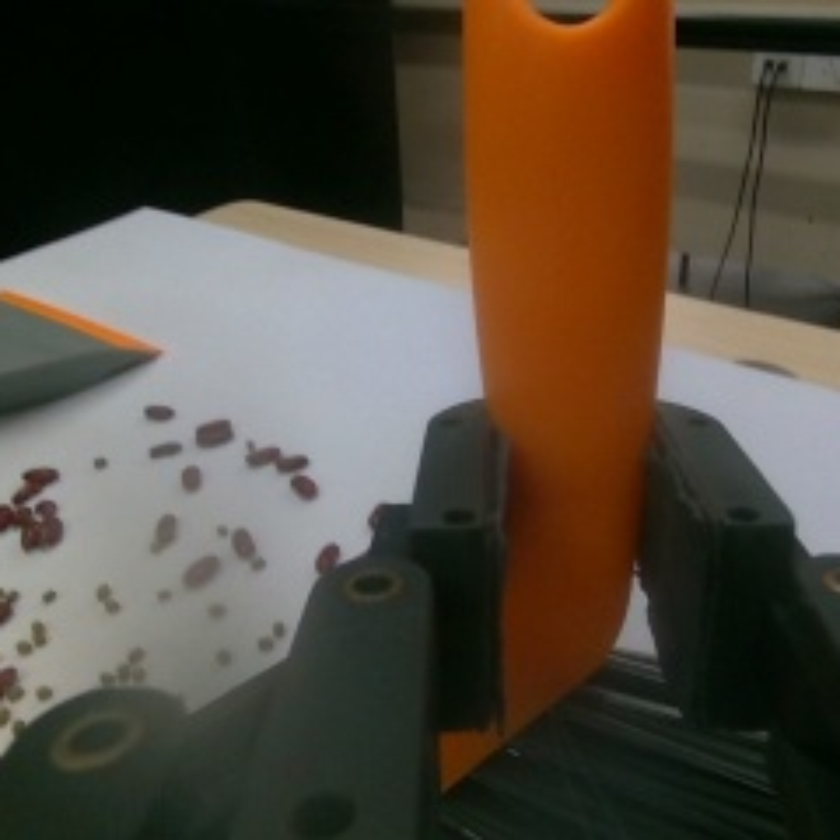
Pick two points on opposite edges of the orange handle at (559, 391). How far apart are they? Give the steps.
Real size ≈ 1.9 cm
Edges: (484, 389), (652, 394)
Apparent size = √((652 − 484)² + (394 − 389)²) = 168 px
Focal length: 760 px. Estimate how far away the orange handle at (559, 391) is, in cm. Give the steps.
Distance from the camera = focal length × real size ÷ apparent size = 760 × 1.9 ÷ 168 = 8.6 cm
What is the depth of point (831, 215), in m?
1.369
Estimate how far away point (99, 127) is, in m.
0.914
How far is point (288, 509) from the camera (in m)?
0.330
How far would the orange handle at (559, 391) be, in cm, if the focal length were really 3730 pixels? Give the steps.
Distance from the camera = focal length × real size ÷ apparent size = 3730 × 1.9 ÷ 168 = 42.2 cm
